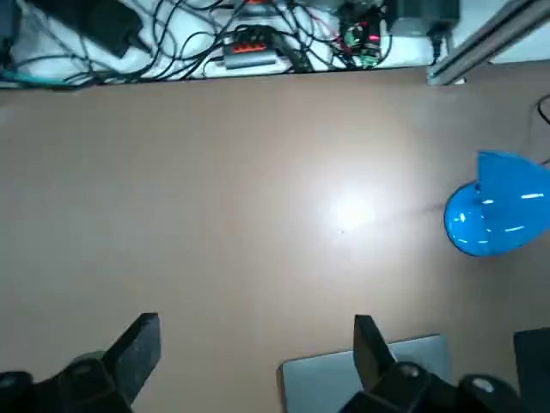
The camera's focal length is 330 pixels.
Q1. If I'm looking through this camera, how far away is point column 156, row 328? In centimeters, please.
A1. ~14 centimeters.

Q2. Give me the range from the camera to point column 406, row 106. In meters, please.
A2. ~0.62 meters.

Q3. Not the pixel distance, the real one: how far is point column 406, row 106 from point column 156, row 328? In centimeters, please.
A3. ~62 centimeters.

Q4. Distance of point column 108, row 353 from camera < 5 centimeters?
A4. No.

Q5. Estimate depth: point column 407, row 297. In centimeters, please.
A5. ~61 centimeters.

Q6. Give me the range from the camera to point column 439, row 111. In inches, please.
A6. ~25 inches.

